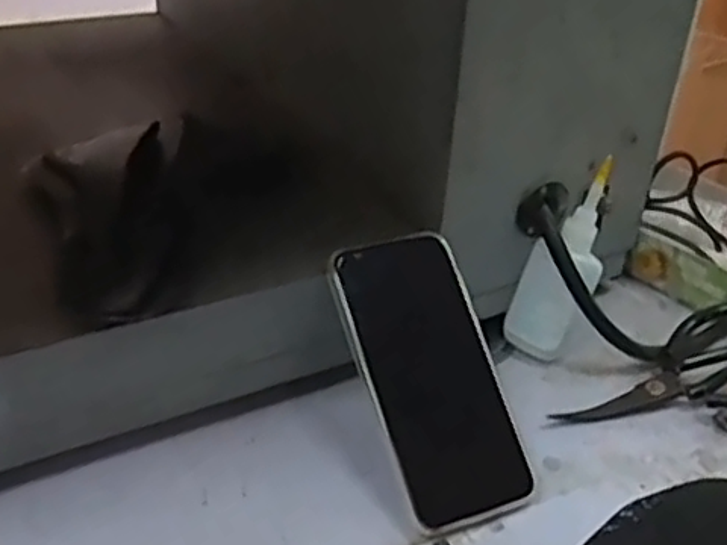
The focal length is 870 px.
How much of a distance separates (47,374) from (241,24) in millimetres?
378

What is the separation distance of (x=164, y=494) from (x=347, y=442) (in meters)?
0.11

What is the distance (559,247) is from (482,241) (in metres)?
0.05

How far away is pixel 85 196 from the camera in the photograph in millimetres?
518

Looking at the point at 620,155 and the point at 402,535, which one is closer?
the point at 402,535

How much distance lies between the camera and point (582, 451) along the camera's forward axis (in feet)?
1.67

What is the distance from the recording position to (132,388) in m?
0.48

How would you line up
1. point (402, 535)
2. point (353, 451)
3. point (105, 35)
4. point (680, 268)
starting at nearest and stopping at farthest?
point (402, 535) → point (353, 451) → point (680, 268) → point (105, 35)

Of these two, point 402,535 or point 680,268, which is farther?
point 680,268

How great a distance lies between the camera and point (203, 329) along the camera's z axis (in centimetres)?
49.1

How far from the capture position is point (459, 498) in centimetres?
45.5

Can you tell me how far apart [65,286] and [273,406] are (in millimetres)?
143

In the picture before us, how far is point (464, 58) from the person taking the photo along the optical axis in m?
0.47

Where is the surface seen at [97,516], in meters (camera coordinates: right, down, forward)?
(-0.137, 0.127, 0.451)

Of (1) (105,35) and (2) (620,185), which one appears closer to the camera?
(2) (620,185)

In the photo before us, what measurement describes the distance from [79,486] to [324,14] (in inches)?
12.93

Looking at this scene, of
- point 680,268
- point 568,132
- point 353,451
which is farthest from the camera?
point 680,268

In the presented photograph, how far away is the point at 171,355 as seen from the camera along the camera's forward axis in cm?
48.7

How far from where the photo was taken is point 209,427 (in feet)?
1.69

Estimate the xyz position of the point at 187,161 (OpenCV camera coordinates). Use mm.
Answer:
(-110, -69, 549)

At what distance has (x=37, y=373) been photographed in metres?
0.45

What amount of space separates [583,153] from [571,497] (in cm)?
22.1

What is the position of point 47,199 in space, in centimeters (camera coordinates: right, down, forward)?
(-18.6, -4.3, 52.1)
